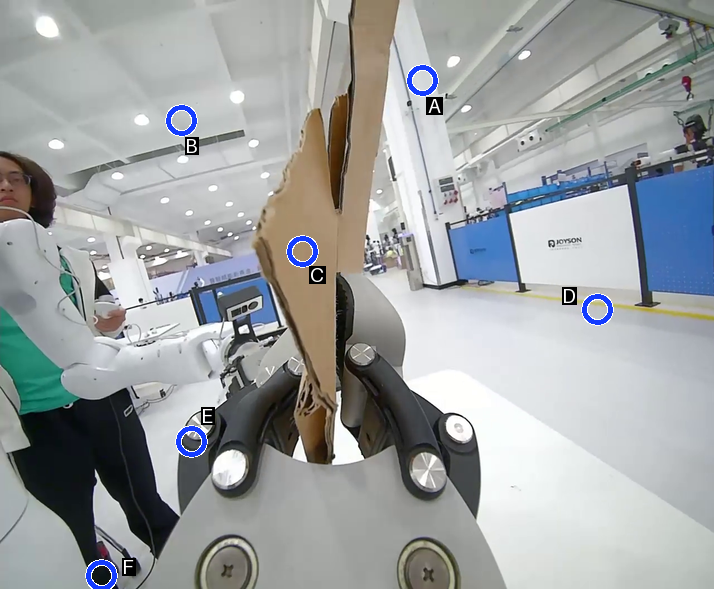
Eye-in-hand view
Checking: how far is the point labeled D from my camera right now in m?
2.24 m
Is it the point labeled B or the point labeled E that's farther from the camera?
The point labeled B
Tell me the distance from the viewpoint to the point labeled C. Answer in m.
0.06 m
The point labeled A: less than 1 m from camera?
No
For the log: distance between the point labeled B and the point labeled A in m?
3.44 m
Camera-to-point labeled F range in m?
0.70 m
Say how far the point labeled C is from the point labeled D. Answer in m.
3.29 m
